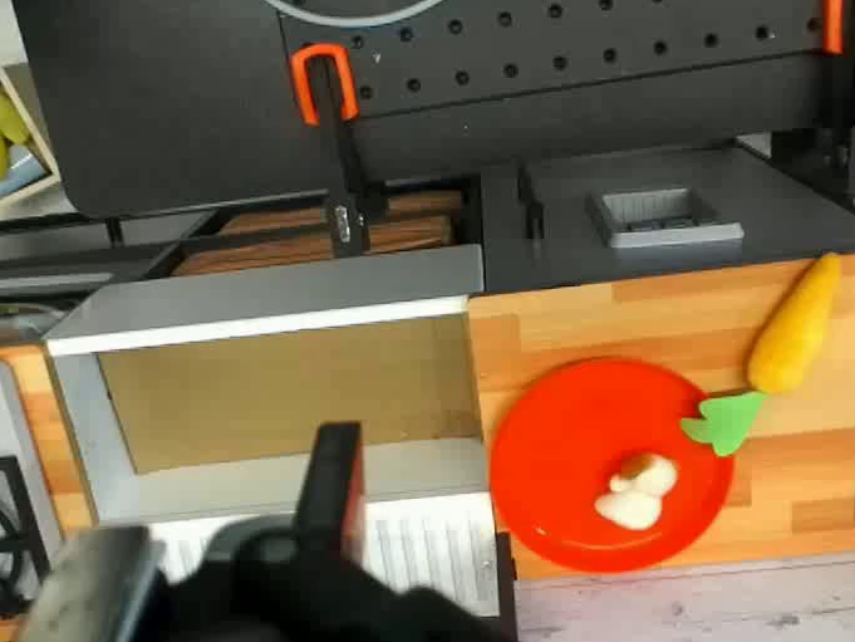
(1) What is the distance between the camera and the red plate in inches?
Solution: 27.6in.
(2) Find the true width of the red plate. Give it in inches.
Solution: 7.3in.
